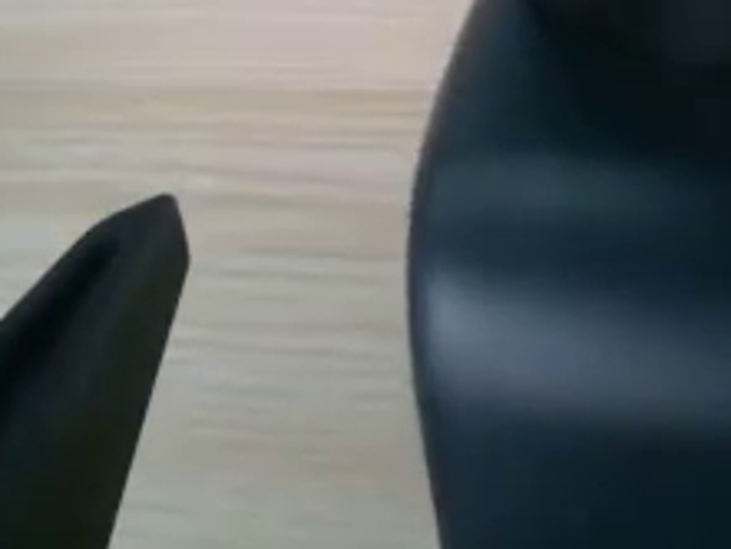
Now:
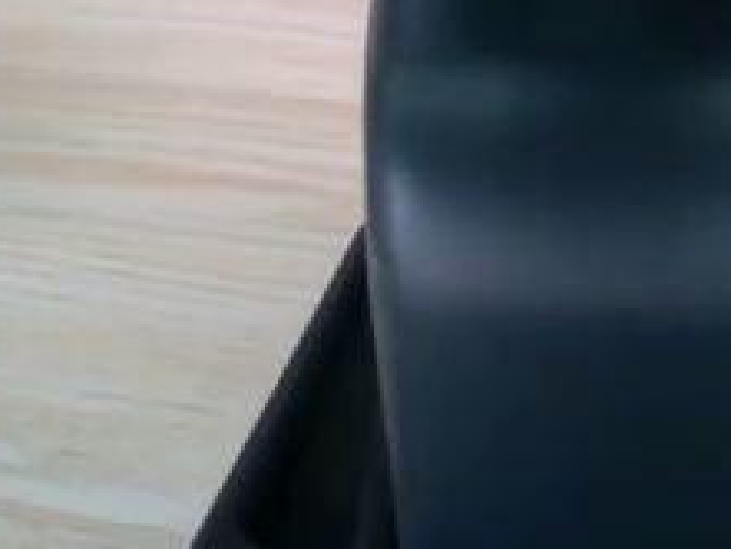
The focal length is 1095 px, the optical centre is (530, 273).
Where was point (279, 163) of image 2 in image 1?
[256, 174]
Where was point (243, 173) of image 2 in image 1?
[213, 189]
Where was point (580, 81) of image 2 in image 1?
on the gripper
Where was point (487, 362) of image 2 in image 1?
on the gripper
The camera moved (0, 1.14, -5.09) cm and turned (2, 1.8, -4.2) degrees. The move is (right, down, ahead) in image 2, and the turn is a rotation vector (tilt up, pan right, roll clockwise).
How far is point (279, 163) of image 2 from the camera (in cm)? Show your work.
In image 1: (256, 174)
Lens distortion: small
With the camera's turn undone = (256, 174) rotated by (-2, -1.8, 4.2) degrees = (227, 191)
Parallax in x = 227 − 279 = -52 px
Pixels from centre = 227 − 530 = -303 px
Depth = (focal length × move right − pixels from centre × move ahead) ÷ parallax = (1095 × 0 − (-303) × (-5.09)) ÷ (-52) = (0 − 1542.27) ÷ (-52) = -1542.27 ÷ (-52) = 29.7 cm
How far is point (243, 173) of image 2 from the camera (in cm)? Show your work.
In image 1: (213, 189)
Lens distortion: small
With the camera's turn undone = (213, 189) rotated by (-2, -1.8, 4.2) degrees = (182, 202)
Parallax in x = 182 − 243 = -61 px
Pixels from centre = 182 − 530 = -348 px
Depth = (focal length × move right − pixels from centre × move ahead) ÷ parallax = (1095 × 0 − (-348) × (-5.09)) ÷ (-61) = (0 − 1771.32) ÷ (-61) = -1771.32 ÷ (-61) = 29.0 cm
